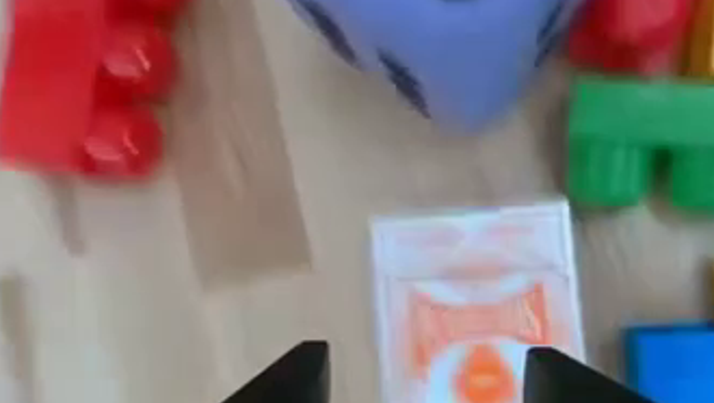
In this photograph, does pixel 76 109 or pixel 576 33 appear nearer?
pixel 576 33

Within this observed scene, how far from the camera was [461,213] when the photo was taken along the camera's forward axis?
0.776 ft

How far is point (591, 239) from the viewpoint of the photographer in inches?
9.61

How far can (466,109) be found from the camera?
208 mm

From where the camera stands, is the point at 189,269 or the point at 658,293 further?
the point at 189,269

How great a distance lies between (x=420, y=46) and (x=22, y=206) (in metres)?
0.189

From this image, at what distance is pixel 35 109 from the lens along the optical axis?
0.257 metres

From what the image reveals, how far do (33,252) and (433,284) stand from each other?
165 millimetres

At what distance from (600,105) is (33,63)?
0.646 ft

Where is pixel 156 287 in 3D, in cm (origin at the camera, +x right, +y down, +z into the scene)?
(-7.8, 3.4, 27.4)

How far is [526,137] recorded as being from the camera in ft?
0.829

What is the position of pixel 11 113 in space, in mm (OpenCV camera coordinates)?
(-125, -31, 258)

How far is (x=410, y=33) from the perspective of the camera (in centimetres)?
18.6

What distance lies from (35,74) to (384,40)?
0.141 meters

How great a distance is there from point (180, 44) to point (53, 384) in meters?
0.145

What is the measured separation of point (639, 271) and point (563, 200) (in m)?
0.035

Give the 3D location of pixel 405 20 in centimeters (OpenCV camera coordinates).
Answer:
(1.2, -4.6, 18.5)

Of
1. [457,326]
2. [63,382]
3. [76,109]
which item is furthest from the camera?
[63,382]

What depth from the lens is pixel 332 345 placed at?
0.258 metres

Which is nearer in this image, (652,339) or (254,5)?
(652,339)

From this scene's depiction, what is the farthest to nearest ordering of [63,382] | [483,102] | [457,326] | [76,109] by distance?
1. [63,382]
2. [76,109]
3. [457,326]
4. [483,102]

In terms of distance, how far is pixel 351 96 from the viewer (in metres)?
0.267

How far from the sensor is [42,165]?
10.09 inches
